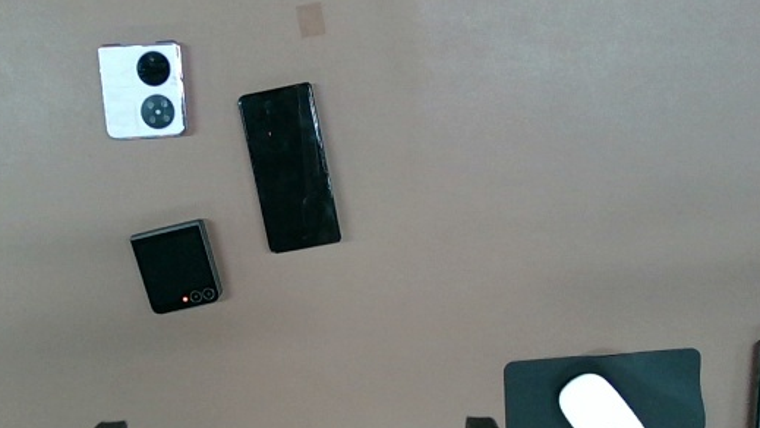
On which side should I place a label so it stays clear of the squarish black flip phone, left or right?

right

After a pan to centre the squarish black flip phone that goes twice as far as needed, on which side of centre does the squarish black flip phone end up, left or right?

right

